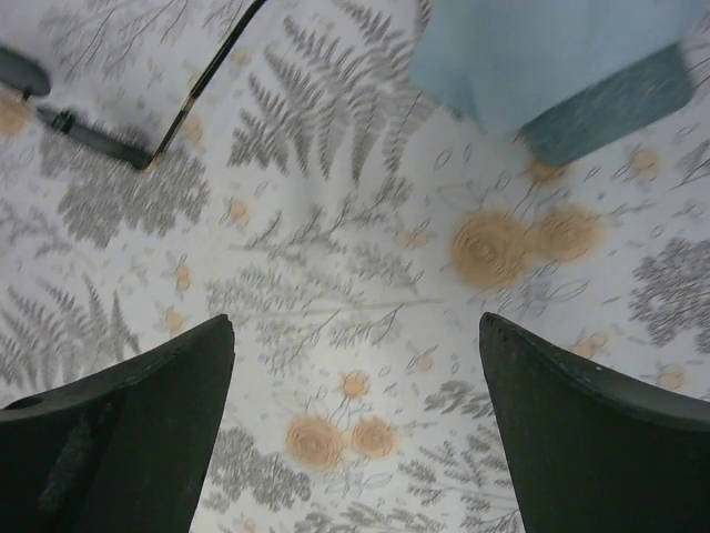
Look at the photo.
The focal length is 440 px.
The along-axis distance from the fingertips to the light-blue cloth located at [501, 60] works out to 0.117m.
With respect to the gripper tips, the lateral displacement of the light-blue cloth located at [501, 60] is 0.067m to the right.
